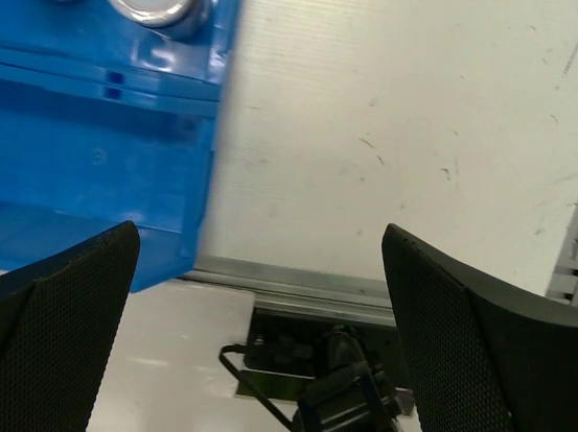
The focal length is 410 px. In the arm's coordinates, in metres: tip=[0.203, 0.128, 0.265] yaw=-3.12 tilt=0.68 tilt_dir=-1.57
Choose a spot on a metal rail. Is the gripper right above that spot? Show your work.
Metal rail: pixel (360, 285)
Where the gripper would land: (267, 151)
Offset right in the image ≈ 0.098 m
Offset up in the image ≈ -0.144 m
Image right, in the arm's axes = (cos(yaw), sin(yaw)) = (cos(-3.12), sin(-3.12)) = (-1.000, -0.022)
Image up, in the arm's axes = (-sin(yaw), cos(yaw)) = (0.022, -1.000)
Move = offset right * image right + offset up * image up = 0.098 * (-1.000, -0.022) + (-0.144) * (0.022, -1.000) = (-0.101, 0.142) m
Goal = tip + move = (0.203, 0.128) + (-0.101, 0.142) = (0.102, 0.270) m
Length of the move = sqrt((-0.101)^2 + 0.142^2) = 0.174 m
Lined up (within 0.02 m)? 0.174 >= 0.02, so no
